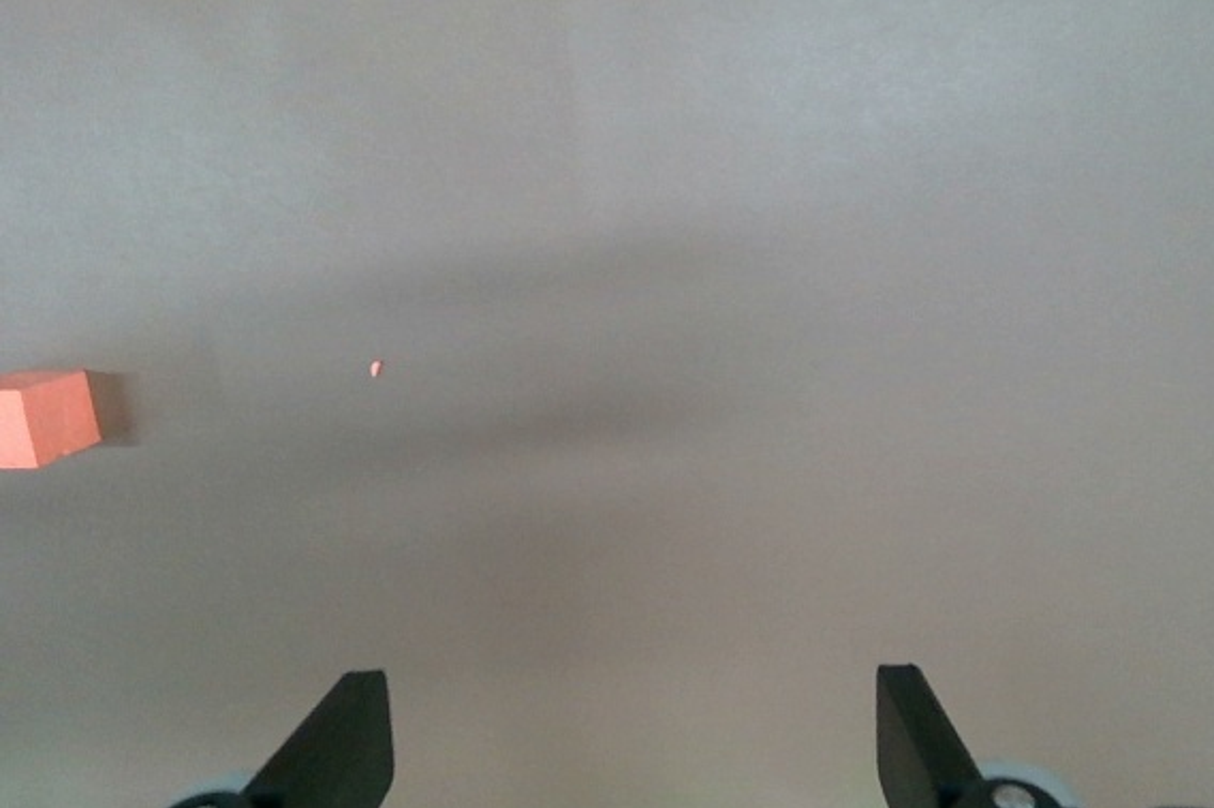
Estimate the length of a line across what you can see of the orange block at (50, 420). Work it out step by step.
Actual size ≈ 6.9 cm
Edges: (50, 370), (50, 462)
Apparent size = 462 - 370 = 92 px
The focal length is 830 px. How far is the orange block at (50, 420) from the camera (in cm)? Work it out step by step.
Distance from the camera = focal length · actual size / apparent size = 830 · 6.9 / 92 = 62.2 cm
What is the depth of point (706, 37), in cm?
55.3
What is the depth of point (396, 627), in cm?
69.0
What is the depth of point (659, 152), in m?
0.575
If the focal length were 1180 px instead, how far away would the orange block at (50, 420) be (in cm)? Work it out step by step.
Distance from the camera = focal length · actual size / apparent size = 1180 · 6.9 / 92 = 88.5 cm
